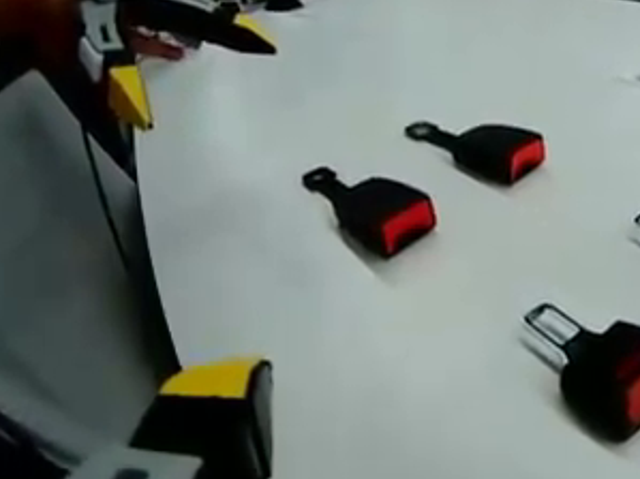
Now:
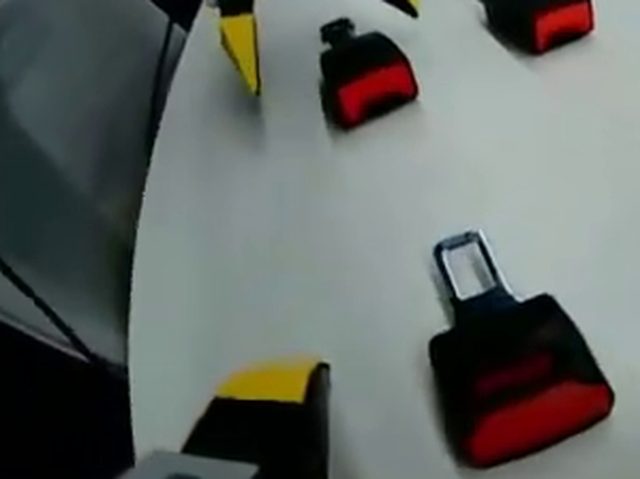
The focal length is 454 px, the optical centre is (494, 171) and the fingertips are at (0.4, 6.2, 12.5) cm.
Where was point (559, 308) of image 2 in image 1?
[633, 325]
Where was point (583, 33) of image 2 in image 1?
[538, 163]
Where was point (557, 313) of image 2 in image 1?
[634, 327]
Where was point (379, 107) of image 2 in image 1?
[409, 238]
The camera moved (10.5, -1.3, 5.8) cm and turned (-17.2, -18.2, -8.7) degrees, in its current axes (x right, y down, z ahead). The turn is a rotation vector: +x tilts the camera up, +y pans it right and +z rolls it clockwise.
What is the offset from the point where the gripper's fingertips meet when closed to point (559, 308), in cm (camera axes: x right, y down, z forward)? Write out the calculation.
Match in image 1: (633, 325)
Lens distortion: significant, but it mostly cancels in the depth
With the camera's turn undone = (633, 325) rotated by (17.2, 18.2, 8.7) degrees = (780, 227)
Parallax in x = 780 − 559 = 221 px
Pixels from centre = 780 − 494 = 286 px
Depth = (focal length × move right − pixels from centre × move ahead) ÷ parallax = (454 × 10.5 − 286 × 5.8) ÷ 221 = (4767 − 1658.8) ÷ 221 = 3108.2 ÷ 221 = 14.1 cm
Right of the camera ≈ 2.1 cm
Down from the camera ≈ 4.5 cm
From the fingertips = (right, down, depth) − fingertips = (2.1, 4.5, 14.1) − (0.4, 6.2, 12.5) = (1.7, -1.7, 1.6) cm
Between the fingers? no
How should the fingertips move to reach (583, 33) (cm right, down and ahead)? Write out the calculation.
Match in image 1: (538, 163)
Lens distortion: small
With the camera's turn undone = (538, 163) rotated by (17.2, 18.2, 8.7) degrees = (713, 34)
Parallax in x = 713 − 583 = 130 px
Pixels from centre = 713 − 494 = 219 px
Depth = (focal length × move right − pixels from centre × move ahead) ÷ parallax = (454 × 10.5 − 219 × 5.8) ÷ 130 = (4767 − 1270.2) ÷ 130 = 3496.8 ÷ 130 = 26.9 cm
Right of the camera ≈ 5.5 cm
Down from the camera ≈ -8.6 cm
From the fingertips = (right, down, depth) − fingertips = (5.5, -8.6, 26.9) − (0.4, 6.2, 12.5) = (5.1, -14.8, 14.4) cm
Between the fingers? no
